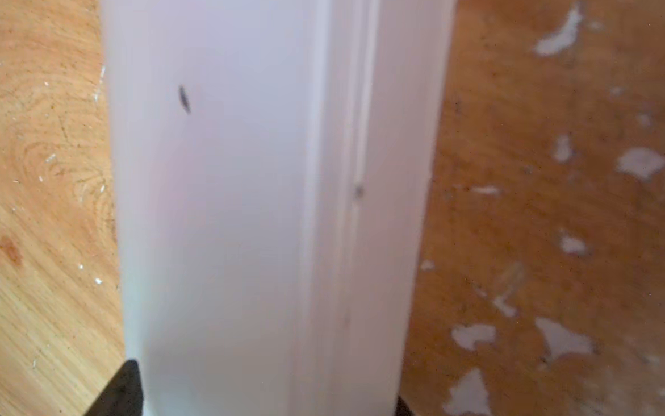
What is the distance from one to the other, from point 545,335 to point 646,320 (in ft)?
0.051

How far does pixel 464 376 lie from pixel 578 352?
0.073ft

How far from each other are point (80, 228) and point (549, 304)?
14.4 centimetres

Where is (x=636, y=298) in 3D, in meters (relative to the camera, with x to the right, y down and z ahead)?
(0.052, 0.014, 0.084)

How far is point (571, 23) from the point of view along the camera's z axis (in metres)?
0.072

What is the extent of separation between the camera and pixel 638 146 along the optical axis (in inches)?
3.00

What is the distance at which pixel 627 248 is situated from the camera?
82 mm

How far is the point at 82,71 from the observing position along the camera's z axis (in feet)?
0.356

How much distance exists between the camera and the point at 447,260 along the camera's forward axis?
0.300 ft

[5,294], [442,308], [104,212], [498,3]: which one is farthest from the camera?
[5,294]

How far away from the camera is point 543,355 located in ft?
0.303

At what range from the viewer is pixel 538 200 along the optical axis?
3.26 inches

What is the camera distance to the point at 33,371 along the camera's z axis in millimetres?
174

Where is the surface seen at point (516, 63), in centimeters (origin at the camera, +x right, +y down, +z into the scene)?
(3.2, -2.5, 7.6)

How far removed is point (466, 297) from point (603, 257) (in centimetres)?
2.4

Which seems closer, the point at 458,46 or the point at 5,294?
the point at 458,46

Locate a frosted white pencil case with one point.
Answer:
(276, 124)

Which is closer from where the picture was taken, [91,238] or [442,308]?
[442,308]
